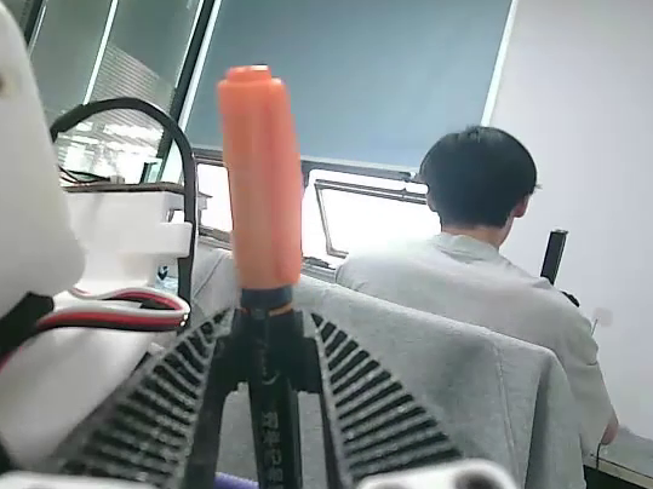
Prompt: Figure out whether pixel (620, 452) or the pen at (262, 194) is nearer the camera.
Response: the pen at (262, 194)

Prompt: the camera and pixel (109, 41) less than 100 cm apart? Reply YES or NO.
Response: NO

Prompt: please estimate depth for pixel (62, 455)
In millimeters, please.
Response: 80 mm

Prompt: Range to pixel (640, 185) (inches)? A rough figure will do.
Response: 68 in

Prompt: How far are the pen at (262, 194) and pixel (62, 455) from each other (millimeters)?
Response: 57 mm

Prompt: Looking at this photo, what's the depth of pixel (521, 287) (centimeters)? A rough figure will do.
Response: 77 cm

